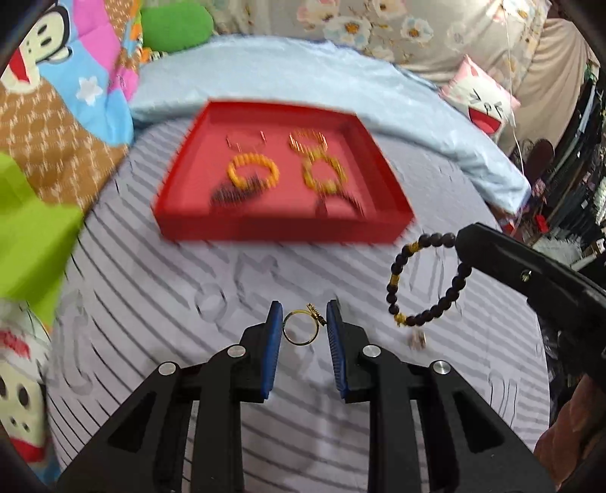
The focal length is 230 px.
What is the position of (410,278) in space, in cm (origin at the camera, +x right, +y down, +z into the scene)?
(11.6, 3.4, 23.1)

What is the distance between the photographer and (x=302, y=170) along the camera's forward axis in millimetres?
293

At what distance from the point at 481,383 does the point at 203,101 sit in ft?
1.84

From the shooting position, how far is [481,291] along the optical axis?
239mm

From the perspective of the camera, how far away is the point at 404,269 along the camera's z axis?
0.23 meters

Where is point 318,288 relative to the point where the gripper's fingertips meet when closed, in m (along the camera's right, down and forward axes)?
(0.014, 0.002, 0.076)

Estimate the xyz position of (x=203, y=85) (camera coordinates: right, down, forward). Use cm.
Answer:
(-19.0, -30.6, 33.7)

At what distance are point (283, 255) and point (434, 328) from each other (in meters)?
0.17

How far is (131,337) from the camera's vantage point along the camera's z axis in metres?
0.14

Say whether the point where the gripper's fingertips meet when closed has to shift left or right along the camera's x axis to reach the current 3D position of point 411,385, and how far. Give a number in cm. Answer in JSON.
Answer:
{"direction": "right", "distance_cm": 3.7}

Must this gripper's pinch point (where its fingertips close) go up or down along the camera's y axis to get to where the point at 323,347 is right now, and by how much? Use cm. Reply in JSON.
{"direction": "down", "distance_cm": 4.8}

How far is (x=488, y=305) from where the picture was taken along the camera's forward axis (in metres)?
0.23

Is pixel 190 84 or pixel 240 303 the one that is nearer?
pixel 240 303

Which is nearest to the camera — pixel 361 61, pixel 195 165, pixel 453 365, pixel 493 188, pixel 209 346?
pixel 209 346

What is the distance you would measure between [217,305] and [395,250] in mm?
192

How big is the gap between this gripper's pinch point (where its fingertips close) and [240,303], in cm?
7.6

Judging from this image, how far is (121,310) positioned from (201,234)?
10.5 cm

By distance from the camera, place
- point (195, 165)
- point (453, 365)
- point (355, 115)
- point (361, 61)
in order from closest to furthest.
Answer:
point (453, 365), point (195, 165), point (355, 115), point (361, 61)

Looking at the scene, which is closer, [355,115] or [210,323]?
[210,323]

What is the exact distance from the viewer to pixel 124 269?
174 mm

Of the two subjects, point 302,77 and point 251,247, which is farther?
point 302,77

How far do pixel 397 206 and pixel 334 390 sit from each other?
0.632 feet

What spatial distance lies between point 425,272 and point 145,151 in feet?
1.36

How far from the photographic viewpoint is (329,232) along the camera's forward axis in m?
0.22

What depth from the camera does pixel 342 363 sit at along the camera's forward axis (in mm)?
77

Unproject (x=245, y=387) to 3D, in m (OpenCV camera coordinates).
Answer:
(-0.019, 0.046, 0.065)

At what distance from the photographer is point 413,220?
0.21m
